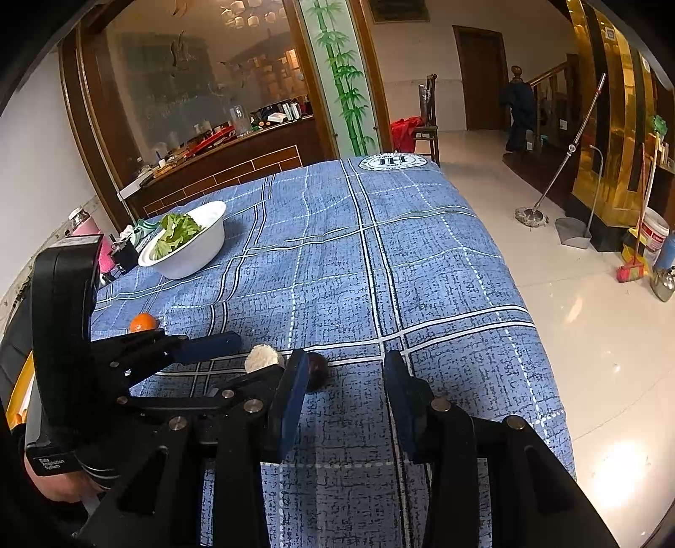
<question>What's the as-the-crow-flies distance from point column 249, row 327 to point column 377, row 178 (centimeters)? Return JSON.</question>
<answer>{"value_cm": 28.5}</answer>
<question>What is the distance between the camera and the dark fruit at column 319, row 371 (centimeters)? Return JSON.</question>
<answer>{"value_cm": 15.7}</answer>
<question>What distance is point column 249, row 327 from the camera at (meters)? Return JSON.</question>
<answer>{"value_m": 0.216}</answer>
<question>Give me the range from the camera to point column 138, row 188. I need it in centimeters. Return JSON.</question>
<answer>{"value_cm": 96.8}</answer>
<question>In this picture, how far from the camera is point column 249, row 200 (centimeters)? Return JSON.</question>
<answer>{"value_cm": 43.6}</answer>
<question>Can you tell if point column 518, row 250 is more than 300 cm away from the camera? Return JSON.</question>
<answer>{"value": false}</answer>
